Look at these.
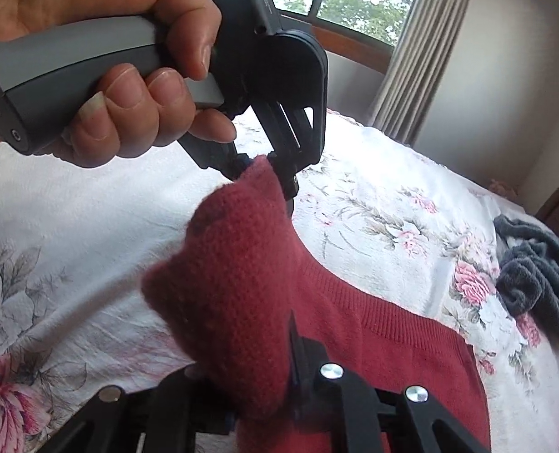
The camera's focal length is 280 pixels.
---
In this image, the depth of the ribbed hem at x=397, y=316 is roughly 359 mm.
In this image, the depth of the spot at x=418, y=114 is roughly 1428 mm.
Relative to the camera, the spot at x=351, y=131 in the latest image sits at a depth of 1050 mm.
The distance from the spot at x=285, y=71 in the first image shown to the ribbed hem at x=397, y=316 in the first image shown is 348 mm.
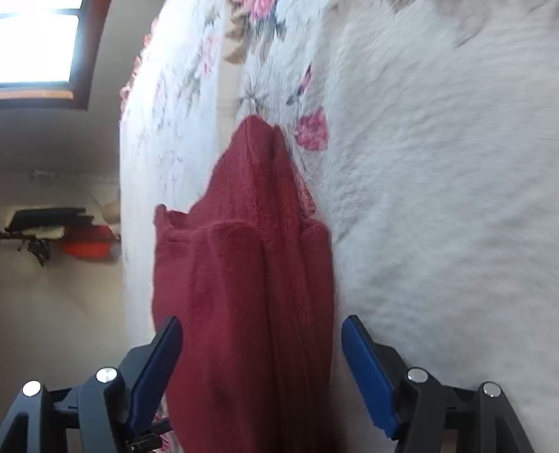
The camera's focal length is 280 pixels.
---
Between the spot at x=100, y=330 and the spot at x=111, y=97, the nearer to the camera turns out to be the spot at x=111, y=97.
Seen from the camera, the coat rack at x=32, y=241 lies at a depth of 1606 mm.
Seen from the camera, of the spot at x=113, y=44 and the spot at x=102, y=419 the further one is the spot at x=113, y=44.
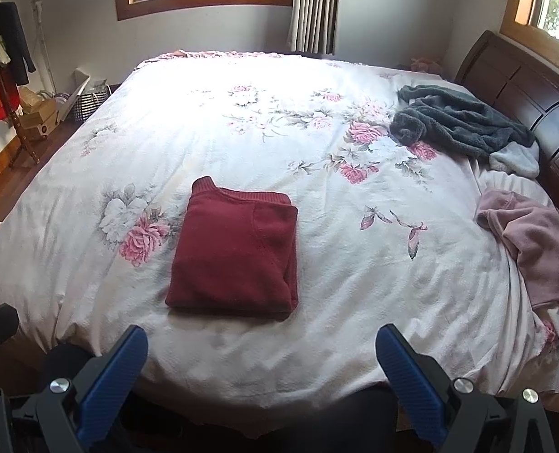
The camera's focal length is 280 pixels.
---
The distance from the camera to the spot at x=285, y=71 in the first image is 137 mm.
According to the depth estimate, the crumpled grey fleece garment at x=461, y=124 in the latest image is 864 mm from the camera.
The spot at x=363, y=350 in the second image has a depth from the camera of 99 mm.
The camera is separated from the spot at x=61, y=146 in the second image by 1862 mm.
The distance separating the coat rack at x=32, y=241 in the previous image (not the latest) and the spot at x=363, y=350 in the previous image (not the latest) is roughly 2523 mm.
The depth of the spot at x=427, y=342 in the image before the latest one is 99 mm.
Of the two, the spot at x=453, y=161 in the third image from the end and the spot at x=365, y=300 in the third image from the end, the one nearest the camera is the spot at x=365, y=300 in the third image from the end.
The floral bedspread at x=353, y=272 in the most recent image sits 550 mm from the camera.
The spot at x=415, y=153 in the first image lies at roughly 1128 mm from the camera.
